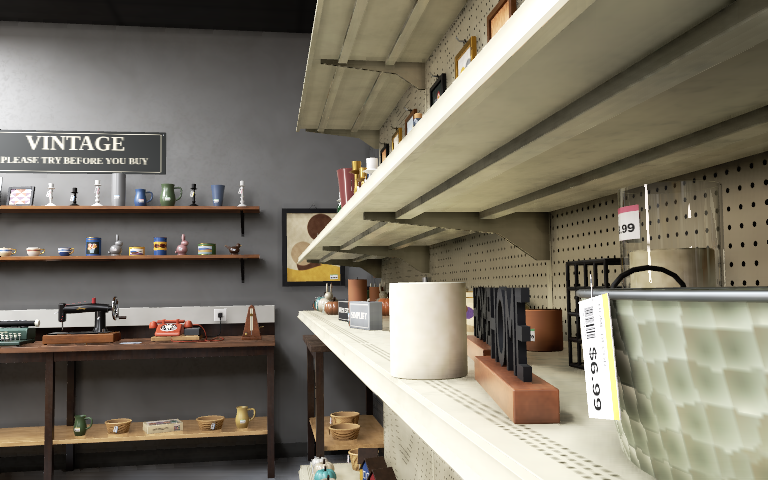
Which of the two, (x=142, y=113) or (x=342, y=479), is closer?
(x=342, y=479)

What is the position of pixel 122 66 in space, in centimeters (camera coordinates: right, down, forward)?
(-184.4, -122.3, 500.4)

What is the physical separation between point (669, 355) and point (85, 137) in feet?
16.78

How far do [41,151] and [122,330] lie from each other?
1.35 meters

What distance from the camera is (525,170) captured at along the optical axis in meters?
1.01

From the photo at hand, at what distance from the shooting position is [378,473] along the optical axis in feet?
10.29

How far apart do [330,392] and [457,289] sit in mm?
4298

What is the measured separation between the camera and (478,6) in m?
2.26

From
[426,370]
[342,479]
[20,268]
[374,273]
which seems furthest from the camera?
[20,268]

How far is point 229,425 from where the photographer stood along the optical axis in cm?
465.6

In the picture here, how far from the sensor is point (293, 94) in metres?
5.18

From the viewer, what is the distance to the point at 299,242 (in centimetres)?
510.1

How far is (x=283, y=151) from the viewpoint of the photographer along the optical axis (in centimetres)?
514.2

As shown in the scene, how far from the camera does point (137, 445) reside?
4.84 metres

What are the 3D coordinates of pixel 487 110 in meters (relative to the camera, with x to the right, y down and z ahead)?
(0.097, -0.121, 0.665)

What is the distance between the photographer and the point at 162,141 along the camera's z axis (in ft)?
16.43

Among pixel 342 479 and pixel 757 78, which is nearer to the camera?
pixel 757 78

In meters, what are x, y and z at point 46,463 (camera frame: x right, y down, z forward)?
(-2.020, 1.338, 4.248)

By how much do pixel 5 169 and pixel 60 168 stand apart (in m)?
0.35

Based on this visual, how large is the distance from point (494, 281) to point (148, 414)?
363.1 cm

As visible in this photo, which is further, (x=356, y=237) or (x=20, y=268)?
(x=20, y=268)

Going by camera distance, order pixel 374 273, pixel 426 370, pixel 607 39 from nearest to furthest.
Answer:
1. pixel 607 39
2. pixel 426 370
3. pixel 374 273

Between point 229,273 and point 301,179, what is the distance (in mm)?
847
